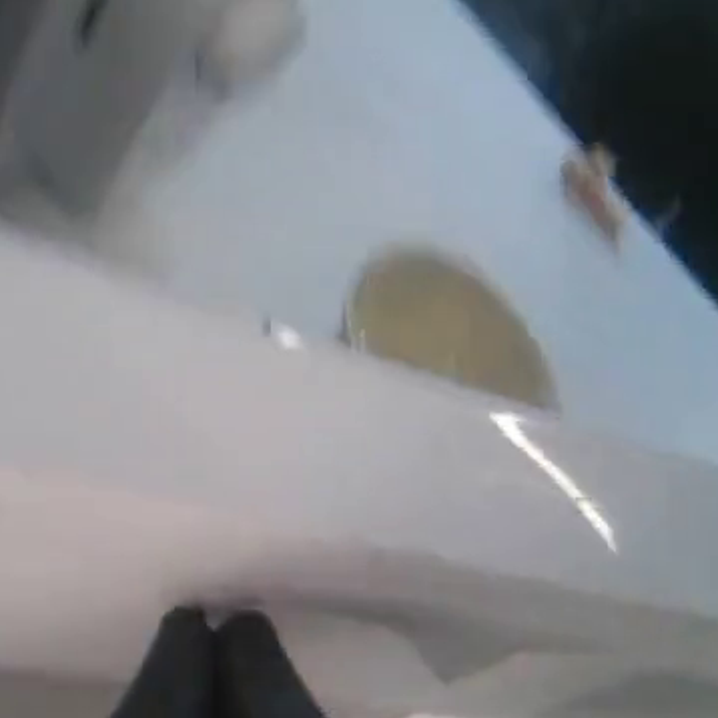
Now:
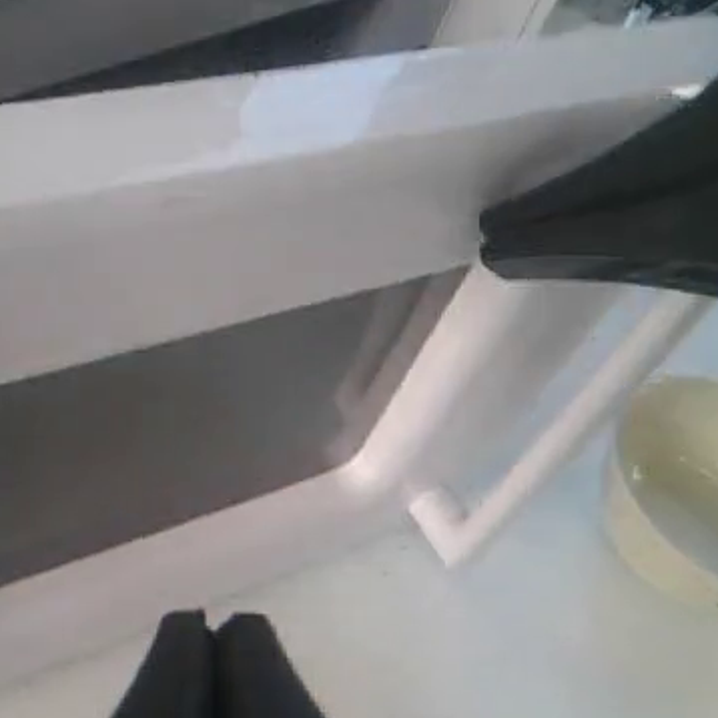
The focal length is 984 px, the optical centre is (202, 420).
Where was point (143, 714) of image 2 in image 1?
on the gripper
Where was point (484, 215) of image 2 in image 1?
moved
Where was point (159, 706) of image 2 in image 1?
on the gripper
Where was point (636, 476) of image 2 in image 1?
[368, 340]
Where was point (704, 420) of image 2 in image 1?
[433, 291]
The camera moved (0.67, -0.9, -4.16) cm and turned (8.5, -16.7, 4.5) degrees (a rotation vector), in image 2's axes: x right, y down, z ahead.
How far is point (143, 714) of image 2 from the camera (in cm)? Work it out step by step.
Match in image 1: it moves with the camera, so can't triangulate
Depth ≈ 9.1 cm
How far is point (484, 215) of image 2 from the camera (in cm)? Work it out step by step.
Match in image 1: it moved, so can't triangulate
Depth ≈ 23.4 cm
